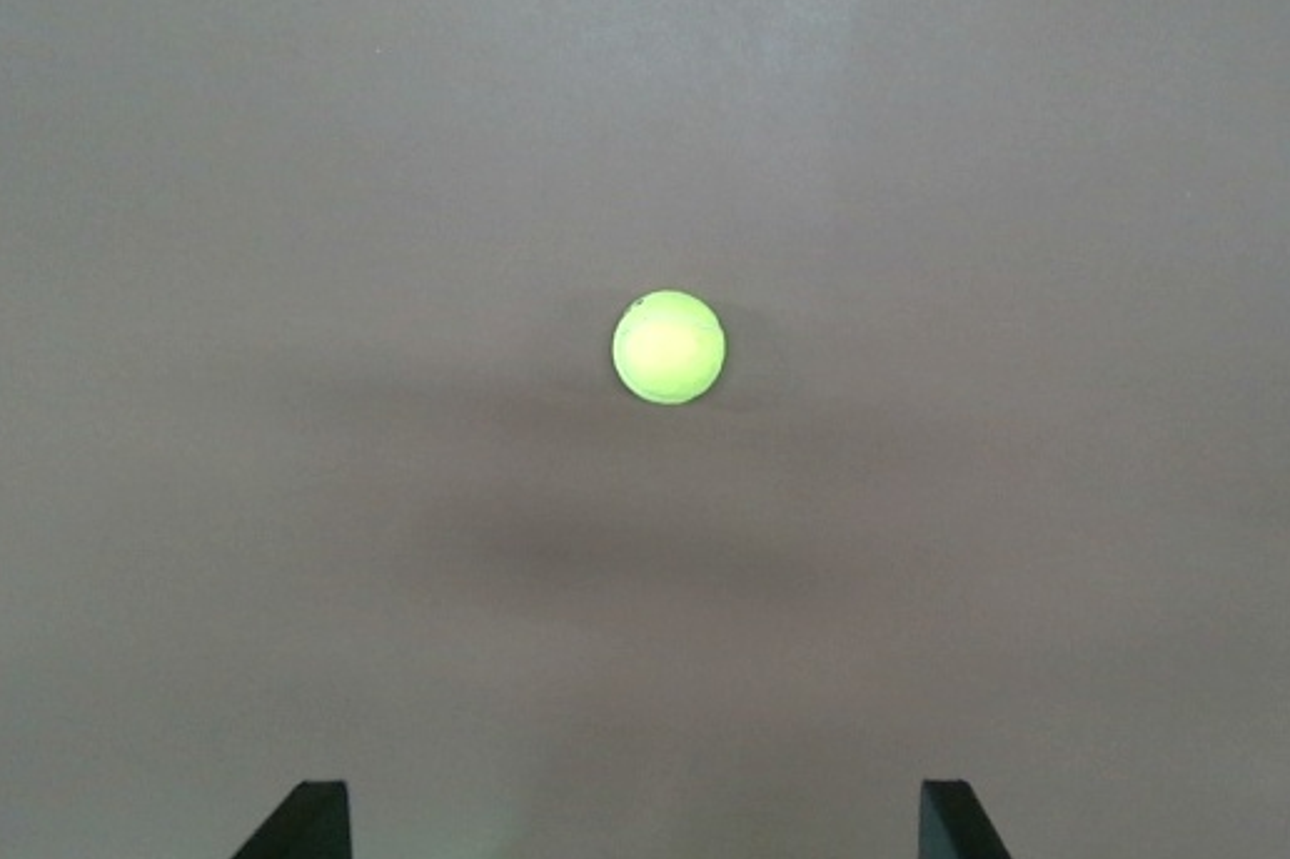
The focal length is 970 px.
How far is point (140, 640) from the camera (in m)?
0.638
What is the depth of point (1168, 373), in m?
0.609
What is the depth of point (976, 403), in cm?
61.1
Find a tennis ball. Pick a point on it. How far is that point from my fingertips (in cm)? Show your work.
Where the fingertips would meet: at (638, 796), depth ~ 16.4 cm
Tennis ball: at (667, 338), depth ~ 55.0 cm
Forward = object depth - fingertip depth = 55.0 - 16.4 = 38.6 cm
Right of the fingertips ~ -0.8 cm
Down from the fingertips ~ -11.4 cm
Distance = sqrt(forward**2 + right**2 + down**2) = sqrt(38.6**2 + (-0.8)**2 + (-11.4)**2) = 40.3 cm
